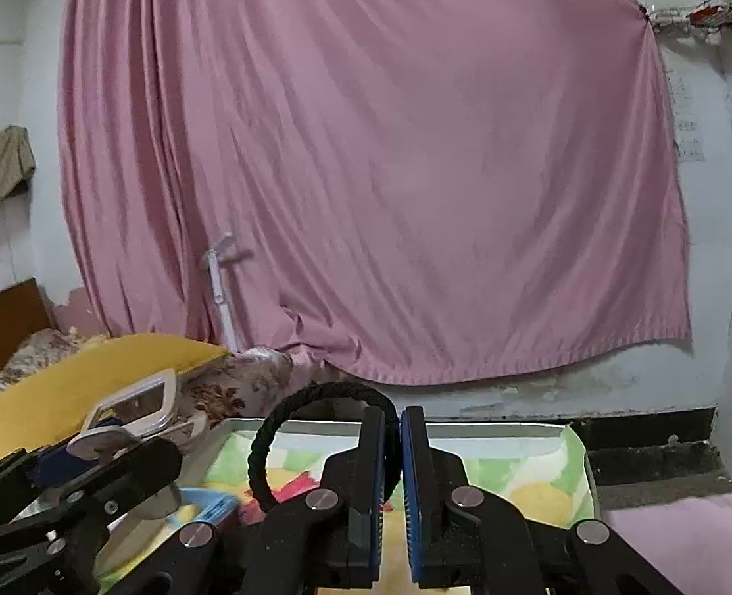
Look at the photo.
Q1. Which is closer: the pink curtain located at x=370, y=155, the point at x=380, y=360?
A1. The pink curtain located at x=370, y=155 is nearer.

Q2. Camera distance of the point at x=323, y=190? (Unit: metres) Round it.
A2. About 1.2 m.

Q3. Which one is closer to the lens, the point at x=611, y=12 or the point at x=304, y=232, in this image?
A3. The point at x=611, y=12 is in front.

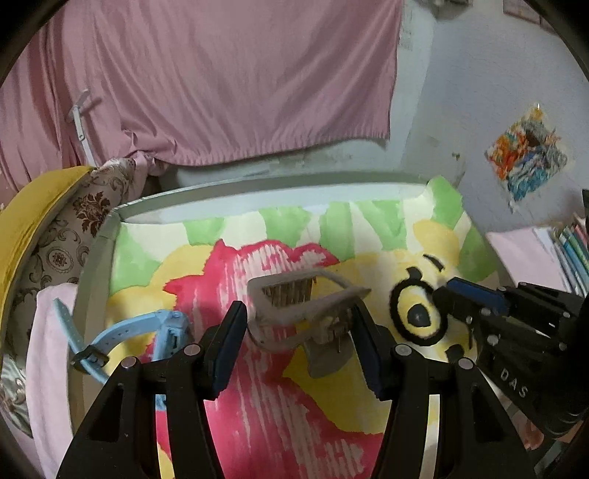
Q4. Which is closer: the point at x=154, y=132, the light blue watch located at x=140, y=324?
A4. The light blue watch located at x=140, y=324 is nearer.

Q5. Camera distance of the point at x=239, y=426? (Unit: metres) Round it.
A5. About 0.1 m.

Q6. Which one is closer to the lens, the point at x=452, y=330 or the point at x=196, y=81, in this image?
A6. The point at x=452, y=330 is in front.

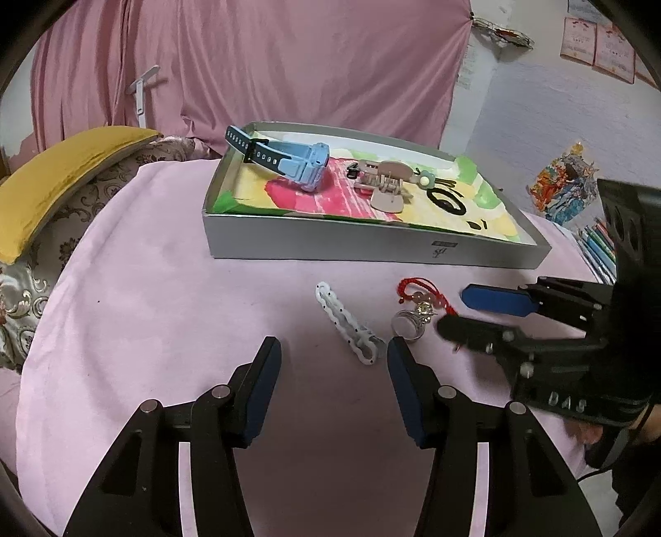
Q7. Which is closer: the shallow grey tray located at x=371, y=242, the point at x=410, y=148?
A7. The shallow grey tray located at x=371, y=242 is nearer.

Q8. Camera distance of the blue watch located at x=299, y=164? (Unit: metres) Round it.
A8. About 0.2 m.

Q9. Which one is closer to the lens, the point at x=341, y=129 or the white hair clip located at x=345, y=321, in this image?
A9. The white hair clip located at x=345, y=321 is in front.

